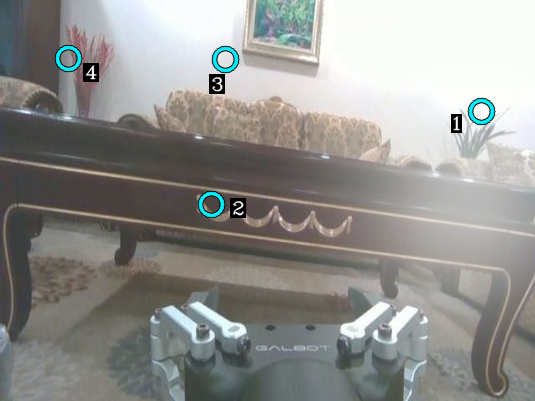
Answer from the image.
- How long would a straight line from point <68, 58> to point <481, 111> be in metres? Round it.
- 4.3 m
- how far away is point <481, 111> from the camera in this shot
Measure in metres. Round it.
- 2.9 m
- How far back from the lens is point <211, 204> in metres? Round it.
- 0.8 m
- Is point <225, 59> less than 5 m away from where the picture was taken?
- yes
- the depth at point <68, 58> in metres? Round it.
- 2.7 m
